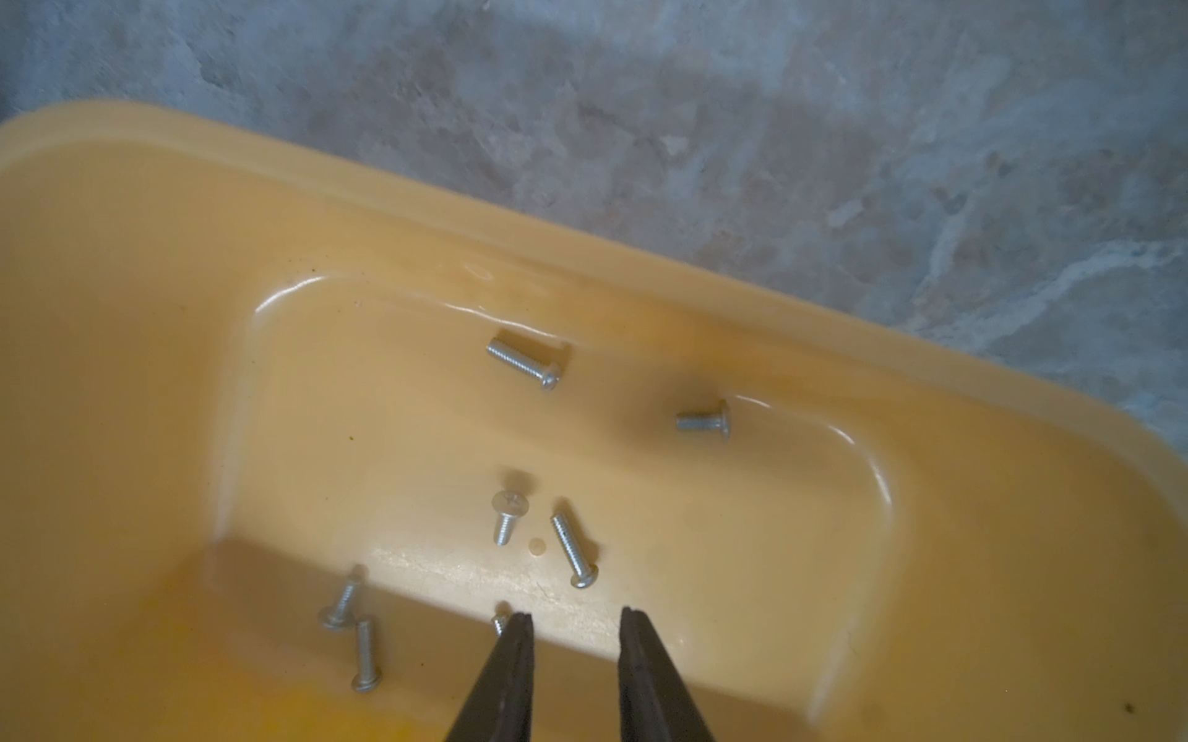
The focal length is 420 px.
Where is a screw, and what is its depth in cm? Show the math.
Location: (583, 578)
Edges: (565, 516), (587, 586)
Size in pixels = √((587 - 565)² + (586 - 516)²) = 73 px
True size ≈ 2.4 cm
Distance = focal length × true size / size in pixels = 420 × 2.4 / 73 = 13.8 cm
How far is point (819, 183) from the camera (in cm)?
12.2
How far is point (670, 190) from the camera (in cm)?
12.5
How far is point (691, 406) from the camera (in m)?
0.13
